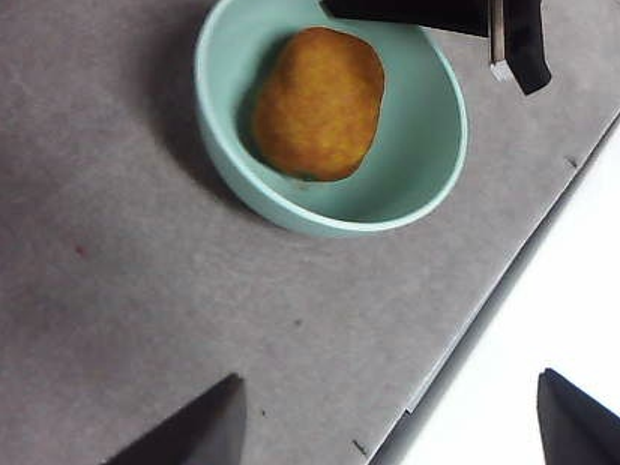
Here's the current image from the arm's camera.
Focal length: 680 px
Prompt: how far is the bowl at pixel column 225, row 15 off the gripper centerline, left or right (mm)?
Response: left: 68 mm

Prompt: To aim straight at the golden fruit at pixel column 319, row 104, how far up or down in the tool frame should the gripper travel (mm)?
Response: up: 20 mm

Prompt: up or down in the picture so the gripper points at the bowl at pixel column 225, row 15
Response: up

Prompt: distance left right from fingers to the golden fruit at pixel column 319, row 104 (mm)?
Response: left: 32 mm

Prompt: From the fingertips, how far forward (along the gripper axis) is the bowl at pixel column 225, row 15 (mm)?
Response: about 179 mm

